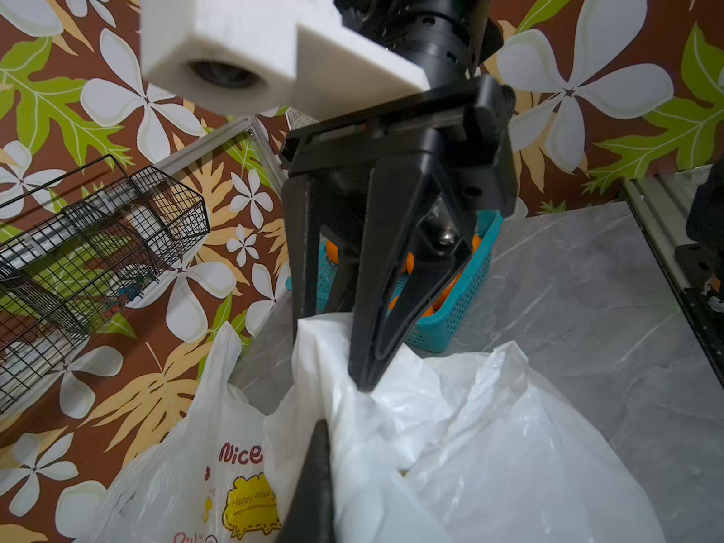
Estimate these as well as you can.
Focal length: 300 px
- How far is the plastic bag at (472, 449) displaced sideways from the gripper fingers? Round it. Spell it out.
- right: five centimetres
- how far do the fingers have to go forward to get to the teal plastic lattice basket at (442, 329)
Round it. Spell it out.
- twenty-seven centimetres
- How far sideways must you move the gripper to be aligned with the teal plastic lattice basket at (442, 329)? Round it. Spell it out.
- right: fifteen centimetres
